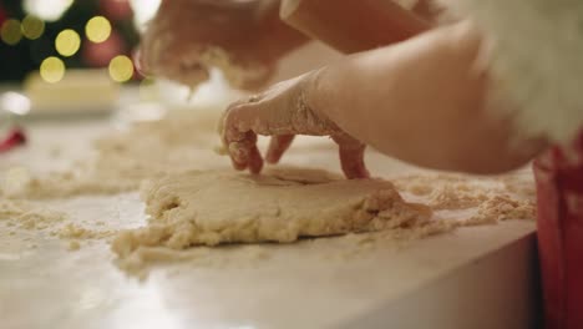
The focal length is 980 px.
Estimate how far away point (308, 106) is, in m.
0.672
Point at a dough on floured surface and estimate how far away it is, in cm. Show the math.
Pixel: (263, 208)
Edges: (118, 236), (427, 208)
Size in the image = sqrt((427 - 118)**2 + (236 - 208)**2) = 310 px
Real size ~ 21.0 cm
Depth = focal length * real size / size in the image = 980 * 21.0 / 310 = 66.4 cm
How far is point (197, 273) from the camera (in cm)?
60.3
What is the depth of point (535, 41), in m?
0.519
